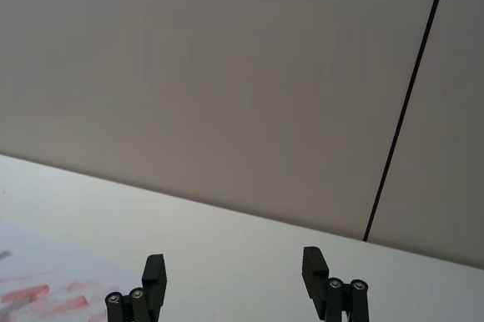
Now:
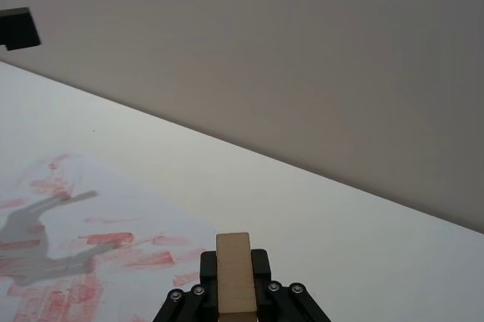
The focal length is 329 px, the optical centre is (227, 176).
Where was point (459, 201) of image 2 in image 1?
[326, 214]
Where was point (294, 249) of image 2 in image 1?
[196, 275]
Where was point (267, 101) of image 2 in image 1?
[166, 149]
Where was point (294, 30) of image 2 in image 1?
[179, 90]
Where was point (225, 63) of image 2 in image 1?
[126, 119]
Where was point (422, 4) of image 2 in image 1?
[269, 69]
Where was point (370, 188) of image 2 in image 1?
[261, 213]
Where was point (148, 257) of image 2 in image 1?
[63, 304]
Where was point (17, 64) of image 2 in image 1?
out of view
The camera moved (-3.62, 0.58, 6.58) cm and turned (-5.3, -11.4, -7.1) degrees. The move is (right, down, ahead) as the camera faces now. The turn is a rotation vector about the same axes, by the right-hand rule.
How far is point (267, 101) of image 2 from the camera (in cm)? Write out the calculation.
In image 1: (166, 149)
Lens distortion: small
Without the rotation = (166, 149) rotated by (5.3, 11.4, 7.1) degrees = (237, 115)
Parallax in x = 237 − 267 = -30 px
Pixels from centre = 237 − 227 = 10 px
Depth = (focal length × move right − pixels from centre × move ahead) ÷ parallax = (329 × (-3.62) − 10 × 6.58) ÷ (-30) = (-1190.98 − 65.8) ÷ (-30) = -1256.78 ÷ (-30) = 41.9 cm
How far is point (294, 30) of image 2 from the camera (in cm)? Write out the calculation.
In image 1: (179, 90)
Lens distortion: small
Without the rotation = (179, 90) rotated by (5.3, 11.4, 7.1) degrees = (257, 56)
Parallax in x = 257 − 294 = -37 px
Pixels from centre = 257 − 227 = 30 px
Depth = (focal length × move right − pixels from centre × move ahead) ÷ parallax = (329 × (-3.62) − 30 × 6.58) ÷ (-37) = (-1190.98 − 197.4) ÷ (-37) = -1388.38 ÷ (-37) = 37.5 cm
